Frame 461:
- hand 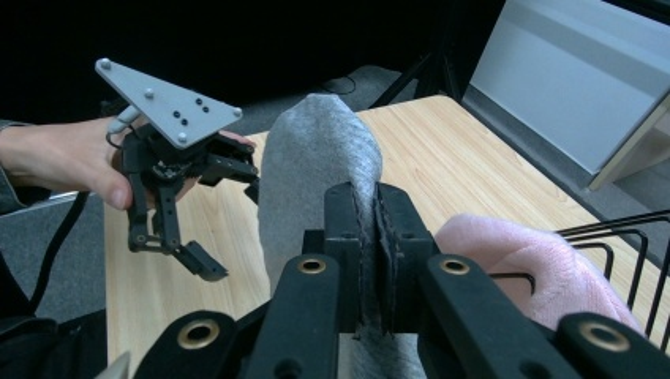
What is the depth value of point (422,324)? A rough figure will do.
~8 cm.
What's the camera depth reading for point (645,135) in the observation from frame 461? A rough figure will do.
~116 cm.
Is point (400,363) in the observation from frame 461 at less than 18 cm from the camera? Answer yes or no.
Yes.
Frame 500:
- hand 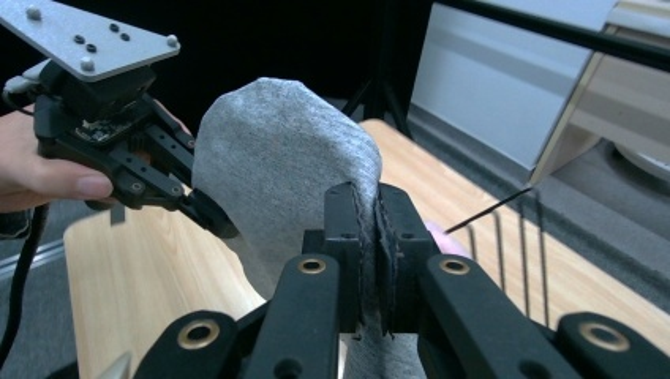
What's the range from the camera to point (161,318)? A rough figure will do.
~40 cm.
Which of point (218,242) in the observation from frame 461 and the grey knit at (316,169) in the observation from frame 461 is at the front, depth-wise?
The grey knit at (316,169) in the observation from frame 461.
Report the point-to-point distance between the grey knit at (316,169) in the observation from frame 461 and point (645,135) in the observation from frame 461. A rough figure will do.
~148 cm.
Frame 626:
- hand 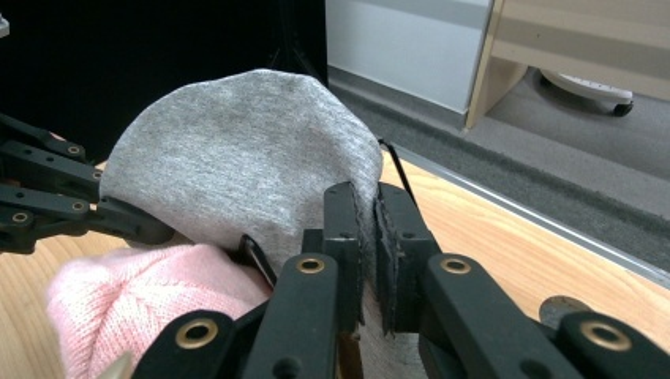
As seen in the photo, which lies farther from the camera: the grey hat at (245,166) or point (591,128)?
Point (591,128).
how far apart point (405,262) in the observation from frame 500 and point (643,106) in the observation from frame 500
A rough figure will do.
~143 cm.
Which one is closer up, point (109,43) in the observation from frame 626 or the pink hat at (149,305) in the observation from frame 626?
The pink hat at (149,305) in the observation from frame 626.
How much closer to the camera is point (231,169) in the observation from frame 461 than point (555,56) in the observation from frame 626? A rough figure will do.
76 cm.
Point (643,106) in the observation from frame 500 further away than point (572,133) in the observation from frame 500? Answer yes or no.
No.
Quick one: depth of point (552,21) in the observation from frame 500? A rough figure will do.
~93 cm.
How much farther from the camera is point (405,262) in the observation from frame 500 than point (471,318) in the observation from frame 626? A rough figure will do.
2 cm.
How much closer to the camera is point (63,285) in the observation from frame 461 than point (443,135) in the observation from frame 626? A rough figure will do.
39 cm.
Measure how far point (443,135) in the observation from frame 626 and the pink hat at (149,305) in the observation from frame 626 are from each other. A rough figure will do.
~141 cm.
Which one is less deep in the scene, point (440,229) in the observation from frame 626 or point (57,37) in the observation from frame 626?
Point (440,229) in the observation from frame 626.
